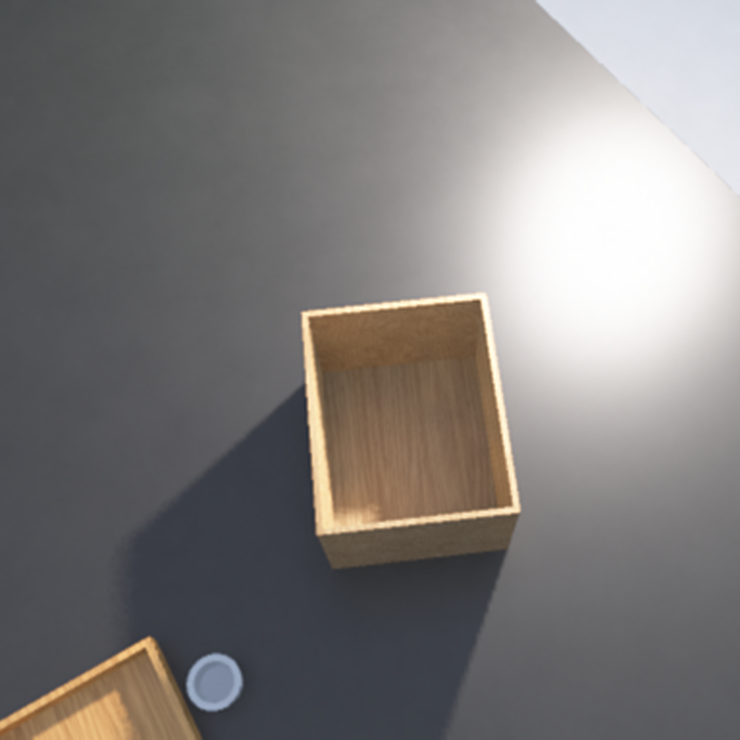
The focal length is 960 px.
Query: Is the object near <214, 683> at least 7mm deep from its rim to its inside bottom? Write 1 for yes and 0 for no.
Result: 1
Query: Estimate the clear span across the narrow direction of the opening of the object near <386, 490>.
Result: 127mm
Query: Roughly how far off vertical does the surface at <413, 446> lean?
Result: 90 deg
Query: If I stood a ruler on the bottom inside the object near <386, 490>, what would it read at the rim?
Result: 102mm
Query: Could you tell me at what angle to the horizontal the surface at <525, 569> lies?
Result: 0 deg
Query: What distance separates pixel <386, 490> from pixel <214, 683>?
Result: 187mm
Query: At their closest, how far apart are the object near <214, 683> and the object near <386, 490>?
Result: 96mm
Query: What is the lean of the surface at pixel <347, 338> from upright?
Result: 0 deg
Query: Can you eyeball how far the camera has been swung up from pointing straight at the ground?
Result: 24 deg
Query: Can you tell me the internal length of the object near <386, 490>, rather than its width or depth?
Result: 157mm
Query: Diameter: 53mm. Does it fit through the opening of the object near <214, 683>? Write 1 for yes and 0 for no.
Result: 0
